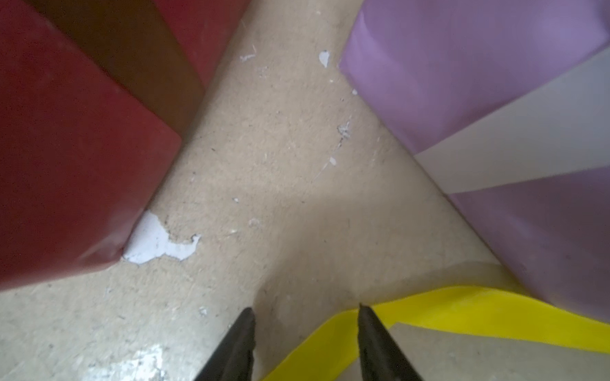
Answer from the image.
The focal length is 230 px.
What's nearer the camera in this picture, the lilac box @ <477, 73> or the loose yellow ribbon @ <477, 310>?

the lilac box

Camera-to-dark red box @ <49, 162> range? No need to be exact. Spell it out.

five centimetres

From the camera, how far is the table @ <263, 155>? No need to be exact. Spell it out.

eleven centimetres

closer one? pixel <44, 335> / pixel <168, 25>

pixel <168, 25>

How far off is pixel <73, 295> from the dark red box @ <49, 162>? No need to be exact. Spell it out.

seven centimetres

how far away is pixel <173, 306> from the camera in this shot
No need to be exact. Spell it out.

ten centimetres

